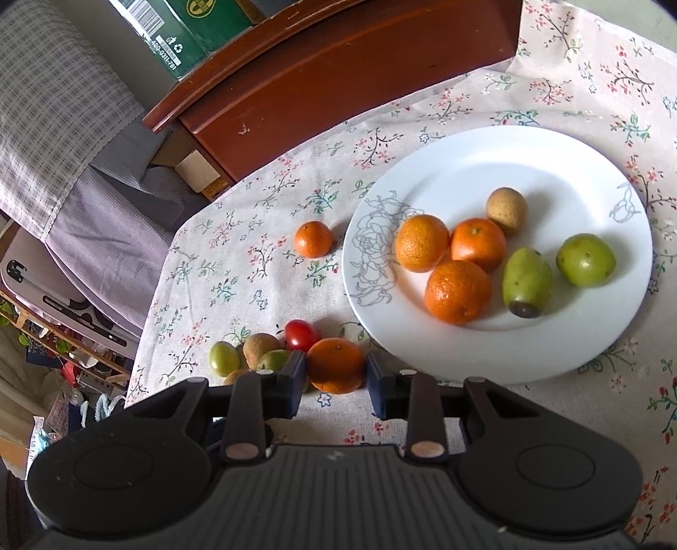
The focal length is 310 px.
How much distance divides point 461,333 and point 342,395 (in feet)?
0.247

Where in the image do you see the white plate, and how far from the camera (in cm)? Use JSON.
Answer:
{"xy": [460, 169], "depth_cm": 21.7}

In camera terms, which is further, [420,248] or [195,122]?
[195,122]

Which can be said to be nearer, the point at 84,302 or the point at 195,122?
the point at 195,122

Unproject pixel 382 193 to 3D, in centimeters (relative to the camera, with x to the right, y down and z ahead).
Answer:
(3.7, -7.0, 23.3)

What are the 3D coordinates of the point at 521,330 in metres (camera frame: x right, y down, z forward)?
(0.092, 0.022, 0.135)

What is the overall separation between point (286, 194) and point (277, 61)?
0.150 meters

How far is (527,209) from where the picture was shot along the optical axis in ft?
0.510

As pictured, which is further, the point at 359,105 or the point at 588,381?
the point at 359,105

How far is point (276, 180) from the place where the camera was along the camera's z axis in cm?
35.6

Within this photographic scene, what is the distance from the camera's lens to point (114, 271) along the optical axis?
53.1cm

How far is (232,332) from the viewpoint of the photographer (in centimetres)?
25.5

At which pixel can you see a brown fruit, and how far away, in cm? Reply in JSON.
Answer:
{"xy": [506, 210], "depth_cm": 15.5}

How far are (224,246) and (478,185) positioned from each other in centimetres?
27.2

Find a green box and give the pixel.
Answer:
[182,30]

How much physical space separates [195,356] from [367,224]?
19.0cm

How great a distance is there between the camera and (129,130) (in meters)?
0.472

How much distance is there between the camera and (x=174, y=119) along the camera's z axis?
0.305 meters

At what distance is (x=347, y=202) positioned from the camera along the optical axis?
272 millimetres

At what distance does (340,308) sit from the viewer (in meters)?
0.211
